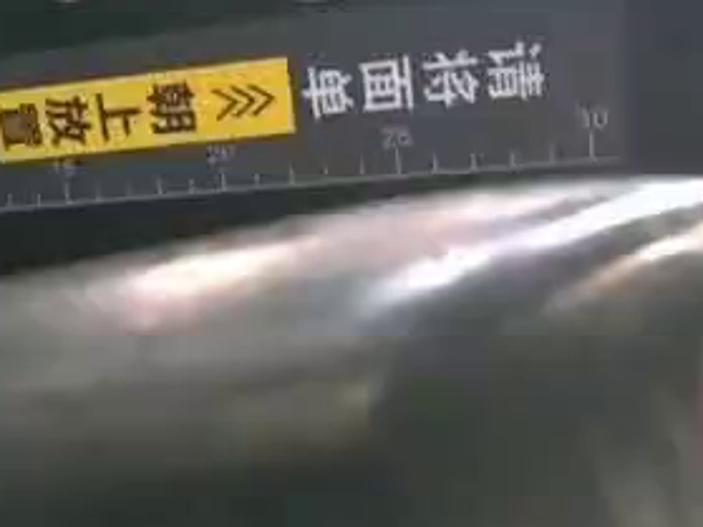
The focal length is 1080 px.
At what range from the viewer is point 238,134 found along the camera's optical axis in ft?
0.911

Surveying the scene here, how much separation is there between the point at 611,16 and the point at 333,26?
0.061m

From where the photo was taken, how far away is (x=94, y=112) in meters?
0.278

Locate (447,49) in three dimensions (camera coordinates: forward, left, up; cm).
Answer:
(26.8, -2.1, 5.1)

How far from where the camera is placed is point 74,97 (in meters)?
0.276

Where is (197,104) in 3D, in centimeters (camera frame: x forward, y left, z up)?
(27.6, 3.9, 4.1)

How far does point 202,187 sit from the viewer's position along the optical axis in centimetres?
28.2

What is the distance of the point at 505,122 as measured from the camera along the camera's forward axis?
0.895 feet

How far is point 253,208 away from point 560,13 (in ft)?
0.280

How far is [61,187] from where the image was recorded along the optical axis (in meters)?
0.284

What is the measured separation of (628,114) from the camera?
0.887 feet

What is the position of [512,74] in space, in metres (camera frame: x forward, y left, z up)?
(0.269, -0.036, 0.044)

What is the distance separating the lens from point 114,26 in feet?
0.886

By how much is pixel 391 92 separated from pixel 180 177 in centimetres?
5.7

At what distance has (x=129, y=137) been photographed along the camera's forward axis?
279 millimetres
